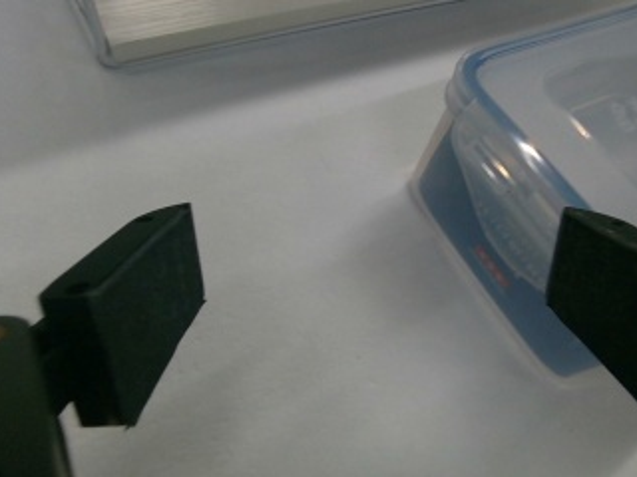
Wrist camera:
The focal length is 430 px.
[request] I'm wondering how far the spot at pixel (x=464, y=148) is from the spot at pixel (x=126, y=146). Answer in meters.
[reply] The distance of the spot at pixel (x=126, y=146) from the spot at pixel (x=464, y=148) is about 0.137 m.
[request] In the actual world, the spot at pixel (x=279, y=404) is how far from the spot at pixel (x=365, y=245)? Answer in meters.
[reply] The 3D distance between the spot at pixel (x=279, y=404) and the spot at pixel (x=365, y=245) comes to 0.072 m.
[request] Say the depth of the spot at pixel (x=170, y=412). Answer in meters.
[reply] The distance from the camera to the spot at pixel (x=170, y=412) is 0.139 m.
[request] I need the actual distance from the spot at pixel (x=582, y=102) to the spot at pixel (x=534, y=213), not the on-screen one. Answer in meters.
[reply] A straight line from the spot at pixel (x=582, y=102) to the spot at pixel (x=534, y=213) would be 0.047 m long.
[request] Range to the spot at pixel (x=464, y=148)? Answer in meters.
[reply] The z-distance from the camera to the spot at pixel (x=464, y=148) is 0.143 m.
